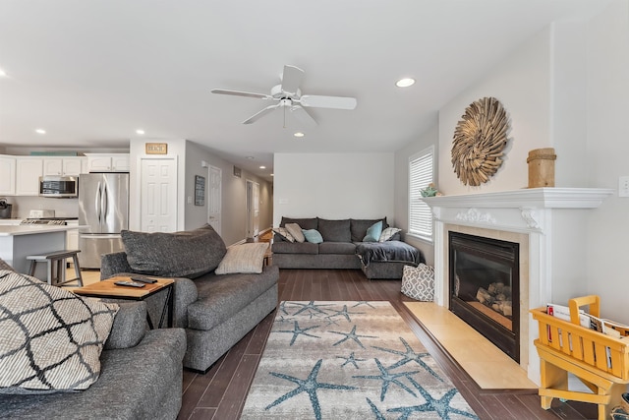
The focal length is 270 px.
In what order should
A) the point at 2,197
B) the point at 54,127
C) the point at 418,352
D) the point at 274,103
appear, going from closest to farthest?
the point at 418,352 → the point at 274,103 → the point at 54,127 → the point at 2,197

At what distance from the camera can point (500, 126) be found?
215 cm

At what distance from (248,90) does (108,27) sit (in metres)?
1.18

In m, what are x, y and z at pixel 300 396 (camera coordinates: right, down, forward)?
(-0.09, 1.14, 1.62)

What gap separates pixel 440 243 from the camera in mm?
3096

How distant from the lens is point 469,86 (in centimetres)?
260

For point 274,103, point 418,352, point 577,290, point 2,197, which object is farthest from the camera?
point 2,197

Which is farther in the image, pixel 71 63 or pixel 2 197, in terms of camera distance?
pixel 2 197

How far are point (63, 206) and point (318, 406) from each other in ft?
21.8

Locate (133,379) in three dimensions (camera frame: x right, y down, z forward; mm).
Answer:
(-722, 673, 1063)

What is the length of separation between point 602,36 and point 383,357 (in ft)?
8.42

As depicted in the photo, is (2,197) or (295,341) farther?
(2,197)

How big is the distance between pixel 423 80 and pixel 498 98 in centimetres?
67

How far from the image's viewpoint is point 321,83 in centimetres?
258

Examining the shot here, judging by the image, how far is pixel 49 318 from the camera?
1033 millimetres

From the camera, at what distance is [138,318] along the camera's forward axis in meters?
1.31

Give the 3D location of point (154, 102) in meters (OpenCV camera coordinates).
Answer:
(-1.89, -1.26, 3.15)

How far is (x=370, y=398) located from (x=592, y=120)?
2.25 m

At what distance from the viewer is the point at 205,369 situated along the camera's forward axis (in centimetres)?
187

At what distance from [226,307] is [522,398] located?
2.03 meters

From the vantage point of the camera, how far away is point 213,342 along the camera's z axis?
1929 mm

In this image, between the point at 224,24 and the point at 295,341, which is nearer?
the point at 224,24

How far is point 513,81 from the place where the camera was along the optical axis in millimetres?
2061
